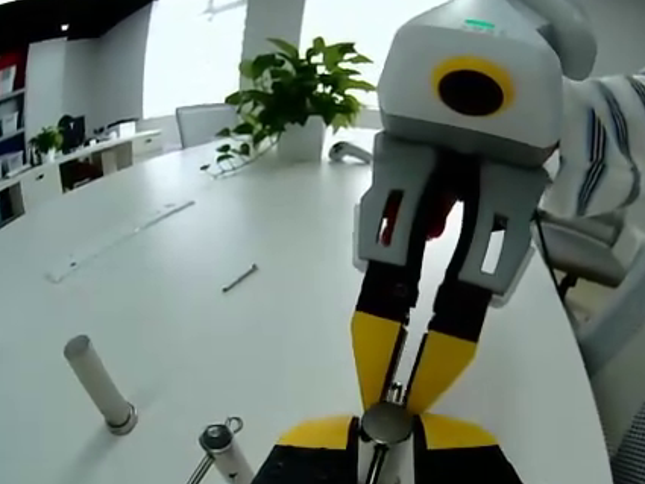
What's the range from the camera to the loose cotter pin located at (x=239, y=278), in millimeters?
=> 314 mm
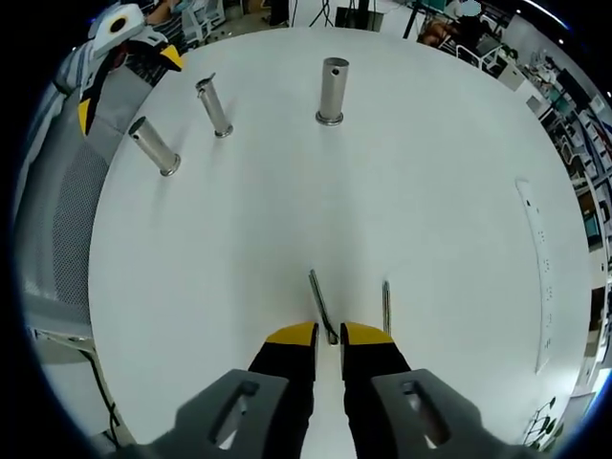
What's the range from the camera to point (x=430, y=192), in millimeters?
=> 157 mm
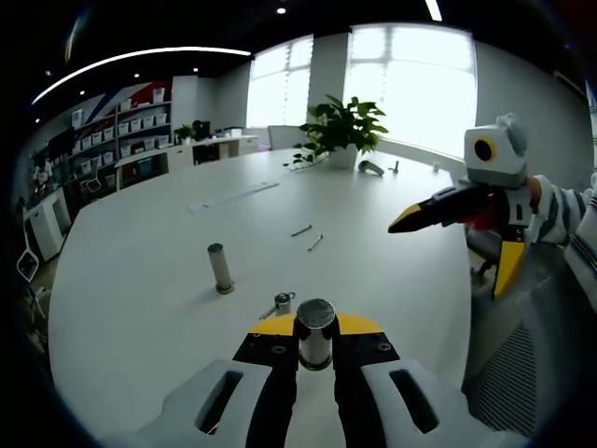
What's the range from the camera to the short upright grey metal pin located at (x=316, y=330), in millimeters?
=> 90 mm
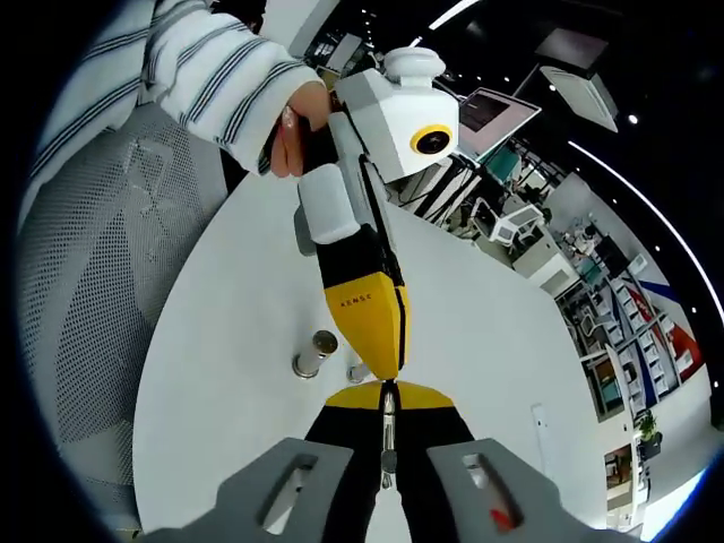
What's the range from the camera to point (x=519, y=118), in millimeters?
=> 426 mm
